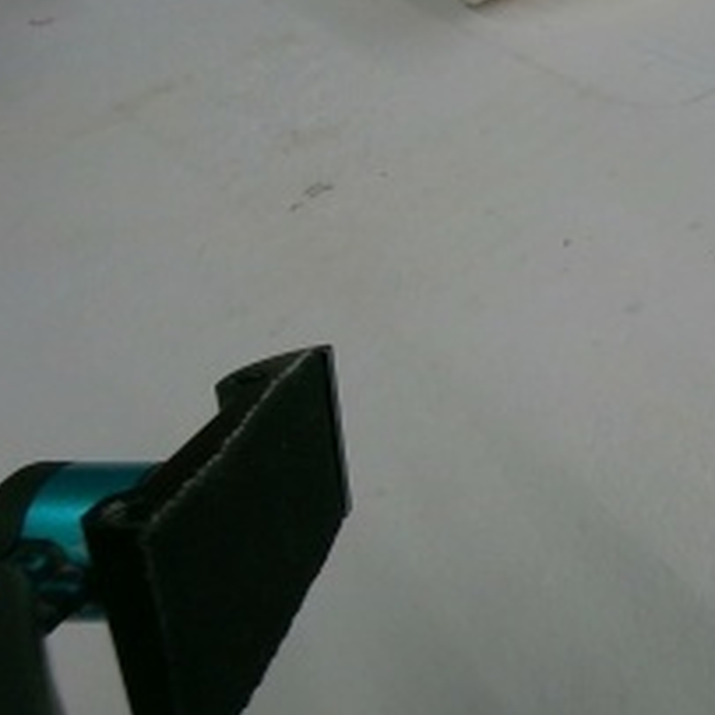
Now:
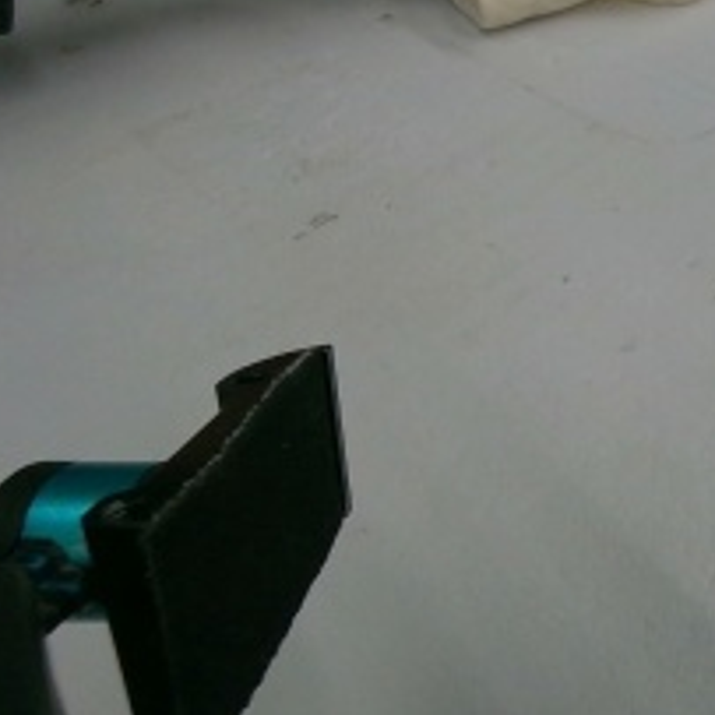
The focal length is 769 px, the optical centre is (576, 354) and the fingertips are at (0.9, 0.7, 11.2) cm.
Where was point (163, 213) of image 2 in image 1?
[152, 185]
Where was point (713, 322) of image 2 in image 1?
[714, 281]
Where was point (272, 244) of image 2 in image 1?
[268, 215]
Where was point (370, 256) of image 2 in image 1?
[368, 224]
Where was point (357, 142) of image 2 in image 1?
[347, 112]
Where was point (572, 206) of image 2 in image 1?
[569, 171]
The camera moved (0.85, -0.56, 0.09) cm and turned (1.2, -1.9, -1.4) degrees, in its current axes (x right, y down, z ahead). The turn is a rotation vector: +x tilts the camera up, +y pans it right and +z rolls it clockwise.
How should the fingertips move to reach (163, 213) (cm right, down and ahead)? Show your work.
Match in image 1: (152, 185)
Lens distortion: small
Without the rotation = (152, 185) rotated by (-1.2, 1.9, 1.4) degrees = (190, 195)
Shift in x = 190 − 163 = 27 px
Pixels from centre = 190 − 576 = -386 px
Depth = (focal length × move right − pixels from centre × move ahead) ÷ shift = (769 × 0.85 − (-386) × 0.09) ÷ 27 = (653.65 − (-34.74)) ÷ 27 = 688.39 ÷ 27 = 25.5 cm
Right of the camera = (x − centre x) × depth ÷ focal length = (163 − 576) × 25.5 ÷ 769 = -13.7 cm
Down from the camera = (y − centre y) × depth ÷ focal length = (213 − 354) × 25.5 ÷ 769 = -4.7 cm
Offset = (right, down, depth) − fingertips = (-13.7, -4.7, 25.5) − (0.9, 0.7, 11.2) = (-14.6, -5.4, 14.3) cm
Between the fingers? no
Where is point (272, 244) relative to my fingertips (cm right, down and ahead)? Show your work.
Match in image 1: (268, 215)
Lens distortion: small
Without the rotation = (268, 215) rotated by (-1.2, 1.9, 1.4) degrees = (301, 226)
Shift in x = 301 − 272 = 29 px
Pixels from centre = 301 − 576 = -275 px
Depth = (focal length × move right − pixels from centre × move ahead) ÷ shift = (769 × 0.85 − (-275) × 0.09) ÷ 29 = (653.65 − (-24.75)) ÷ 29 = 678.4 ÷ 29 = 23.4 cm
Right of the camera = (x − centre x) × depth ÷ focal length = (272 − 576) × 23.4 ÷ 769 = -9.3 cm
Down from the camera = (y − centre y) × depth ÷ focal length = (244 − 354) × 23.4 ÷ 769 = -3.3 cm
Offset = (right, down, depth) − fingertips = (-9.3, -3.3, 23.4) − (0.9, 0.7, 11.2) = (-10.2, -4.0, 12.2) cm
Between the fingers? no
